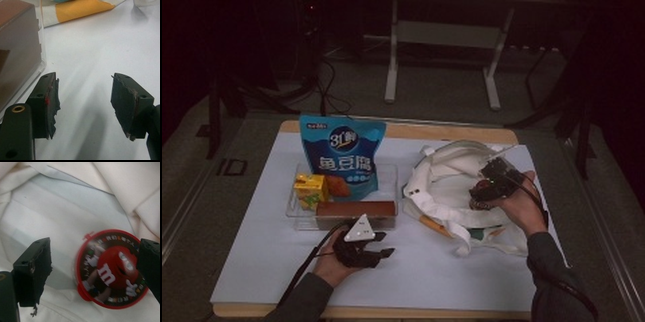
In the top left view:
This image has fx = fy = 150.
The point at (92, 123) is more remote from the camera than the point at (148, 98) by 4.6 cm.
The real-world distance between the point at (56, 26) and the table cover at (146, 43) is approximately 11.2 cm.
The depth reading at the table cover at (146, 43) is 18.2 cm.
